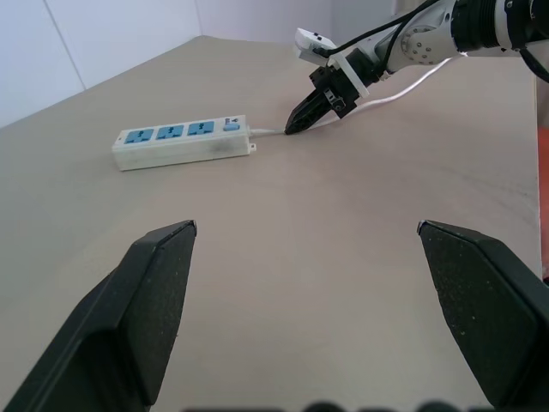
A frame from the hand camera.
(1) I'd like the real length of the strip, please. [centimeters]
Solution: 17.2 centimetres
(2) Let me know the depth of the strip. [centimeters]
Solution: 42.9 centimetres
